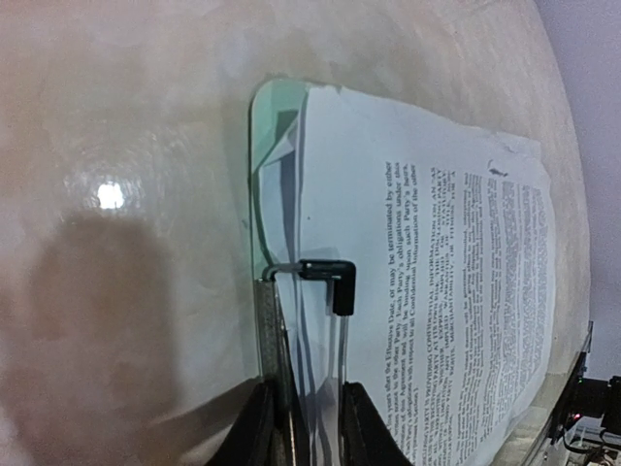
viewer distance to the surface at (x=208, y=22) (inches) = 3.7
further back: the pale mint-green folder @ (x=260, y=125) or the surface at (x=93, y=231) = pale mint-green folder @ (x=260, y=125)
